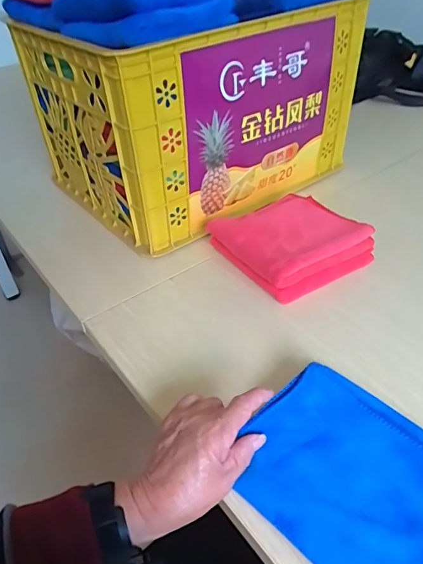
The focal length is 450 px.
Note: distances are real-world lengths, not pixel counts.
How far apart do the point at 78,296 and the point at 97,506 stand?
341mm

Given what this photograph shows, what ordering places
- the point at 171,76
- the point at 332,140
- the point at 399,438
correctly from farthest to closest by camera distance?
the point at 332,140 → the point at 171,76 → the point at 399,438

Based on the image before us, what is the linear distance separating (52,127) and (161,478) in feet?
2.228

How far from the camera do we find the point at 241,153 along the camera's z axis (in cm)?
70.9

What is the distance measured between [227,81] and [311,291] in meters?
0.314

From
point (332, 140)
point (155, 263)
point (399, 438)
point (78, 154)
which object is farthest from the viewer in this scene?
point (332, 140)

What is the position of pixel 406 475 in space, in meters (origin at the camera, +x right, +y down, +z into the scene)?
(0.167, 0.166, 0.386)

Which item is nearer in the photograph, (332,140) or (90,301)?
(90,301)

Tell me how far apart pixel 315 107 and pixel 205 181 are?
0.839ft

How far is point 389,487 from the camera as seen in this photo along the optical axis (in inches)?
14.89

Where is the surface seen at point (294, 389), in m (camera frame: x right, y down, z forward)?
(0.083, 0.107, 0.444)

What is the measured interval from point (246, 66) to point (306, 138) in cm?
20.3

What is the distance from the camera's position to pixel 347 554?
0.334 m

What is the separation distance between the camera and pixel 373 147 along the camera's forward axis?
0.989 metres

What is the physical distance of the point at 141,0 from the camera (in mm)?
549

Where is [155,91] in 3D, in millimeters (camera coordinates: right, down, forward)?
(-72, -244, 567)

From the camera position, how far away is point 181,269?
0.651 m

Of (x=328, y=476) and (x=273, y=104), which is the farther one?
(x=273, y=104)

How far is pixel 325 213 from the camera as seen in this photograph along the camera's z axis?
667 mm

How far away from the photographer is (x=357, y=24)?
0.763 m

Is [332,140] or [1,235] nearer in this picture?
[332,140]

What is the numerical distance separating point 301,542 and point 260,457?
0.246 feet

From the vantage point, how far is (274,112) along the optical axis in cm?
70.4
